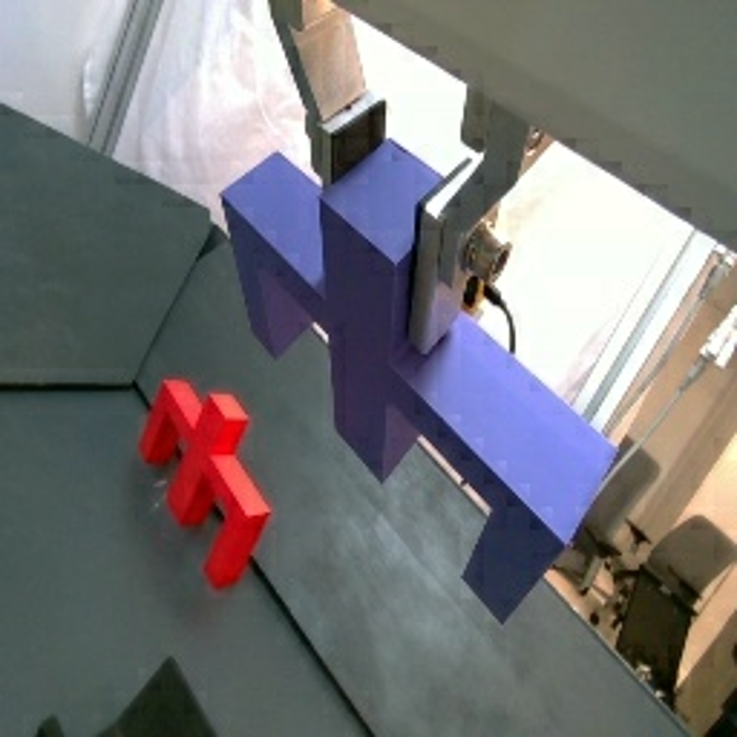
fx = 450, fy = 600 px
The estimated depth of the spot at pixel 577,361 from the camera is 20.8 in.
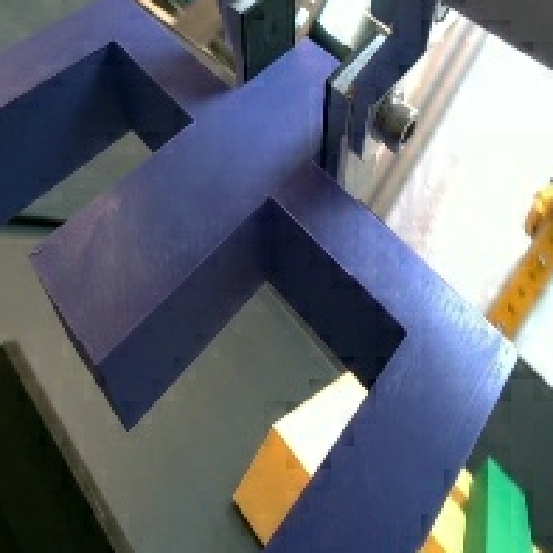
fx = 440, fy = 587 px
The estimated depth of the spot at pixel 310,265 from the camera is 6.2 in.
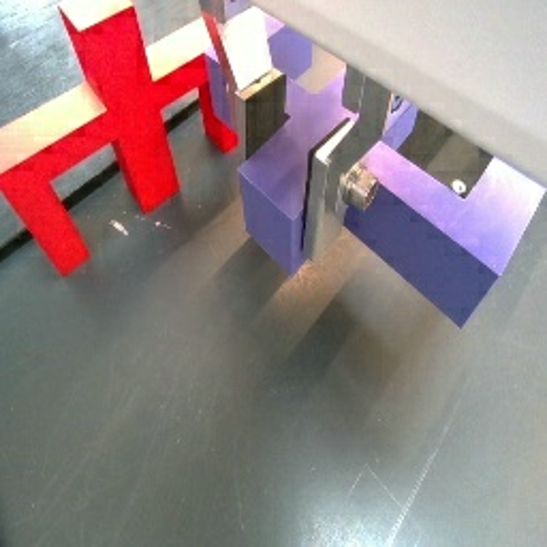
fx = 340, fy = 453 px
The estimated depth of the spot at pixel 475,479 from the camera is 6.4 in.
